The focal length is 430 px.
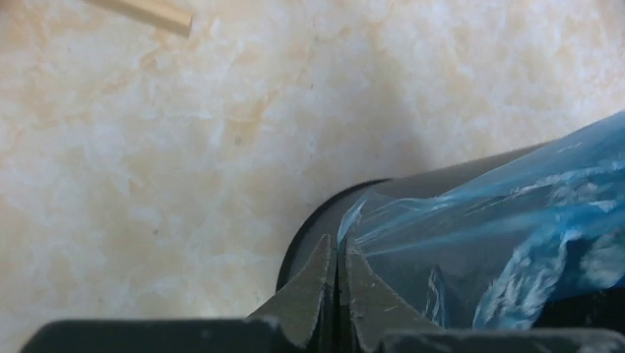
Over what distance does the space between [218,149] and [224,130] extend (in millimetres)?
18

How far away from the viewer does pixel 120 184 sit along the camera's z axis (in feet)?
1.13

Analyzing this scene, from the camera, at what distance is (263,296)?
0.36 metres

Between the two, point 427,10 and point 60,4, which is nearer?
point 60,4

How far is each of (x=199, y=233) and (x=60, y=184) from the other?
0.355ft

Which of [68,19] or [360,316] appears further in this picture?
[68,19]

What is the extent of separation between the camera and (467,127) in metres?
0.45

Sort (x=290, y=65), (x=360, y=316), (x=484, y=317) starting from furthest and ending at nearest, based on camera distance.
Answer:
(x=290, y=65)
(x=484, y=317)
(x=360, y=316)

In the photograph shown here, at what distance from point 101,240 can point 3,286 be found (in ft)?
0.23

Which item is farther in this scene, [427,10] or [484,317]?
[427,10]

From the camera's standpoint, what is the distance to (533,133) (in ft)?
1.55

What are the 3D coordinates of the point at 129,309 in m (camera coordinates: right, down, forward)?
(-0.141, 0.103, 0.333)

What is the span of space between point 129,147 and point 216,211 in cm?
8.5

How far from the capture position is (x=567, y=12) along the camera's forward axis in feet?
1.68

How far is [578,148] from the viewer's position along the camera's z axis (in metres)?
0.16

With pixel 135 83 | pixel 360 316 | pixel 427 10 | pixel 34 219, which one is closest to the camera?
pixel 360 316

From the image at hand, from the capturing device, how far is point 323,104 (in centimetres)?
40.2

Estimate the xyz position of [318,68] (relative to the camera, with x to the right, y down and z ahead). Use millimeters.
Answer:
(6, -102, 406)

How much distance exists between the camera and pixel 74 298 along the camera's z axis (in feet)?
1.06

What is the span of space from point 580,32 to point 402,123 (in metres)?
0.29

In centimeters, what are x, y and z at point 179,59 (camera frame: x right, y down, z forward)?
(-11.2, -9.9, 37.0)

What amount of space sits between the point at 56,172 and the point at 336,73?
24.9cm

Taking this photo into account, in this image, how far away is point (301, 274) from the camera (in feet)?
0.35
